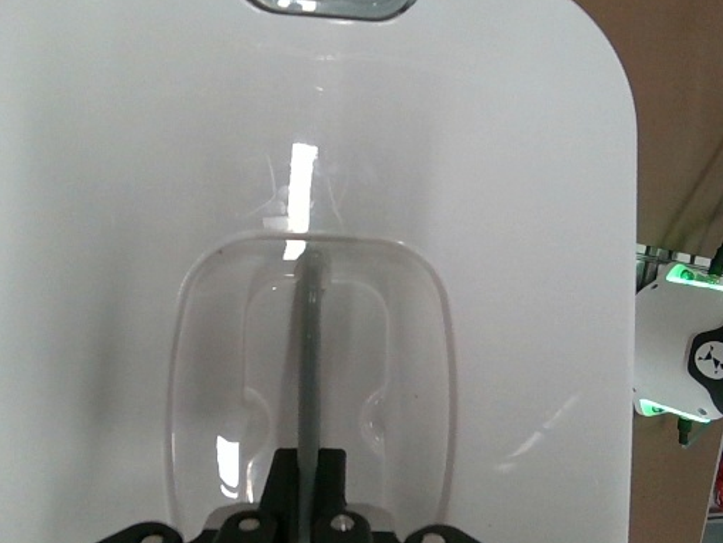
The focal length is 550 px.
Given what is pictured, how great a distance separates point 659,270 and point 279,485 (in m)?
0.645

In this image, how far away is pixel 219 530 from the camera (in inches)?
4.51

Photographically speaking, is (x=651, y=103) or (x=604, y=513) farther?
(x=651, y=103)

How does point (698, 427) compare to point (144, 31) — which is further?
point (698, 427)

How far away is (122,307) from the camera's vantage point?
18.2cm

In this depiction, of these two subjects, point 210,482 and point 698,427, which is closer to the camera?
point 210,482

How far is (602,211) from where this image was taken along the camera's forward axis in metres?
0.192

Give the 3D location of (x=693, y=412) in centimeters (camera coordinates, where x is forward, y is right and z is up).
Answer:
(60.3, 35.9, -15.3)

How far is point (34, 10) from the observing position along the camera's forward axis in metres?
0.160

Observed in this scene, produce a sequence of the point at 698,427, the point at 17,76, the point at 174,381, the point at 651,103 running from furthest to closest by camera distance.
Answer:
1. the point at 698,427
2. the point at 651,103
3. the point at 174,381
4. the point at 17,76

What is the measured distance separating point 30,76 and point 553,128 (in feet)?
0.553

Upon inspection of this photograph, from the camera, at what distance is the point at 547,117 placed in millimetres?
190

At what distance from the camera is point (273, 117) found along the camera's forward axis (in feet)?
0.604

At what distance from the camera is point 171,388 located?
0.614 ft

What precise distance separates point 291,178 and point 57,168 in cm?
7.4

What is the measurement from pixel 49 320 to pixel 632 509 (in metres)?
0.727

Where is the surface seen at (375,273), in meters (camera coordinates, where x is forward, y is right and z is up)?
(0.195, 0.005, -0.001)

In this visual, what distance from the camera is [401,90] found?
187mm

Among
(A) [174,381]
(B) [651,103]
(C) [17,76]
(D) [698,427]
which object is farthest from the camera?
(D) [698,427]

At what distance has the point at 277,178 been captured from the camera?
0.187m

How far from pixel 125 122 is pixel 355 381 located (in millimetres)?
116

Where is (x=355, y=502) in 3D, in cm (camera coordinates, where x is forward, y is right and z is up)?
(19.4, -0.2, -8.2)

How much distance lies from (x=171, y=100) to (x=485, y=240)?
11.6cm
